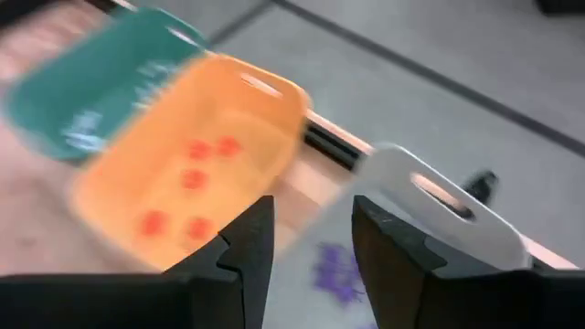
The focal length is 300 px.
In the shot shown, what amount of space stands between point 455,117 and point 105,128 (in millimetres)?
1381

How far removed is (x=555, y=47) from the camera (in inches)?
59.32

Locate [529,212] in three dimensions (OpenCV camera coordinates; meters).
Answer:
(0.904, 0.182, 1.112)

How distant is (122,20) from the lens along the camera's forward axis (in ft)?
1.209

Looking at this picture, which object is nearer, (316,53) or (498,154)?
(498,154)

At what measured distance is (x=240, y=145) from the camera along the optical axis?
0.351 m

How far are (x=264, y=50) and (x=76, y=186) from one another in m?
1.505

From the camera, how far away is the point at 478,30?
1.600 m

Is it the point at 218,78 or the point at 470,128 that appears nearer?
the point at 218,78

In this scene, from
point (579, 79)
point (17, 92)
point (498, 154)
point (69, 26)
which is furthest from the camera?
point (579, 79)

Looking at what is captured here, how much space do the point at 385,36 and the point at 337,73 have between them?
39.3 centimetres

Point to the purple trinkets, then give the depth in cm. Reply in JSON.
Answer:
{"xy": [335, 270], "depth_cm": 28.1}

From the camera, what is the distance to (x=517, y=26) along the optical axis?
5.225 ft

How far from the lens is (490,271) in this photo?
5.9 centimetres

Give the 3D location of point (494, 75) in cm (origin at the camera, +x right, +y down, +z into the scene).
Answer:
(100.1, -43.4, 144.1)

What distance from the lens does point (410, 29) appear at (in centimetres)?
163.9

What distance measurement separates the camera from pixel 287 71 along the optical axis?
1.526m

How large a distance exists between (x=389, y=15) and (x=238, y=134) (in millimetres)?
1711
